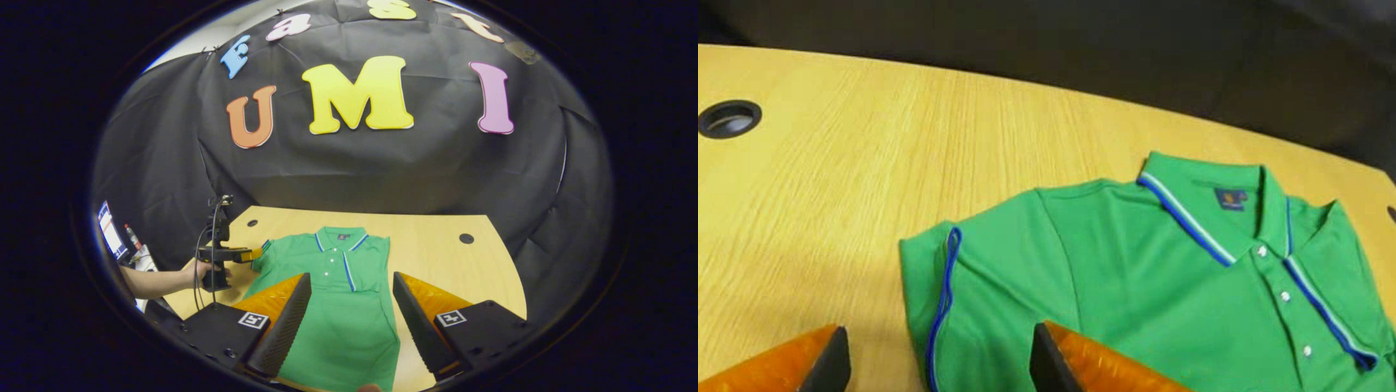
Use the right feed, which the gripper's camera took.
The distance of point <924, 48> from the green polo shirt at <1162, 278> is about 0.30 m.
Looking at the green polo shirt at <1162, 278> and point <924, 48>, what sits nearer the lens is the green polo shirt at <1162, 278>.
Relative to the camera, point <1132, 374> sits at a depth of 0.12 m.
